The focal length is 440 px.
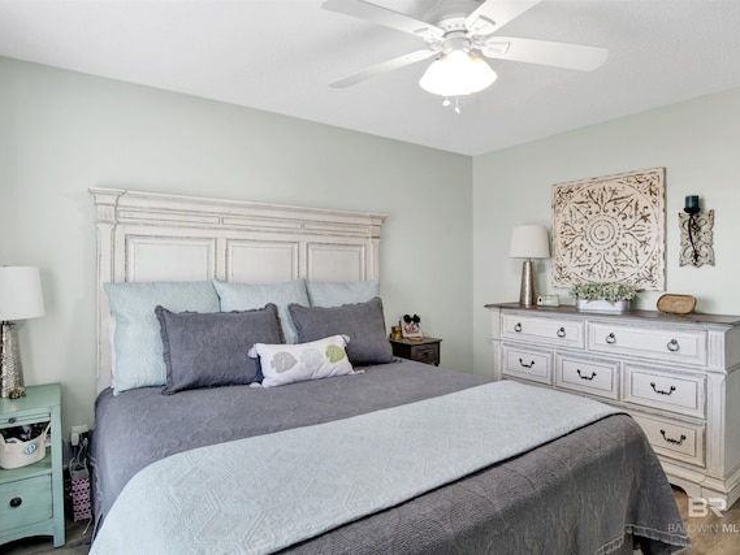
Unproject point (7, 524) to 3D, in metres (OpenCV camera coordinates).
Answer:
(-1.62, 1.10, 1.93)

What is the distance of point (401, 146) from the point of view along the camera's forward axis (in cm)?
393

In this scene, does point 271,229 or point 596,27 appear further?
point 271,229

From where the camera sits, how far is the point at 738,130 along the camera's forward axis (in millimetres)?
2838

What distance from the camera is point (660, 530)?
5.74 ft

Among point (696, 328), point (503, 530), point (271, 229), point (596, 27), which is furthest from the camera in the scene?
point (271, 229)

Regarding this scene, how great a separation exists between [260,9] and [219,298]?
154 cm

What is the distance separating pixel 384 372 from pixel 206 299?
1108 mm

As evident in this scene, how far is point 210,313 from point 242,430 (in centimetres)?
94

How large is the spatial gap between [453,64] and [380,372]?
1.61 m

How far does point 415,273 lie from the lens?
4.03m

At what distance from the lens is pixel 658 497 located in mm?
1772

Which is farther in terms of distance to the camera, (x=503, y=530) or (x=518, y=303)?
(x=518, y=303)

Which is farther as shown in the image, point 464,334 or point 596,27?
point 464,334

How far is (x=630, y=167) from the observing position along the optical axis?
333cm

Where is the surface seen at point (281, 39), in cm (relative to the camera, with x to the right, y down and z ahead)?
(-44, -117, 217)

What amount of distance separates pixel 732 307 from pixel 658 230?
25.8 inches

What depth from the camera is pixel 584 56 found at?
1803mm

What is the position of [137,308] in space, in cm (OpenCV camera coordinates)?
(-122, 16, 228)

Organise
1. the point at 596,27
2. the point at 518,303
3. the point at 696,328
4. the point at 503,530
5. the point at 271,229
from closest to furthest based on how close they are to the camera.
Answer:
1. the point at 503,530
2. the point at 596,27
3. the point at 696,328
4. the point at 271,229
5. the point at 518,303

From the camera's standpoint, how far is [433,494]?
47.1 inches

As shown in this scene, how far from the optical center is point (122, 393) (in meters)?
2.12

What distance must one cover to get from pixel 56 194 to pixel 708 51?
11.7ft
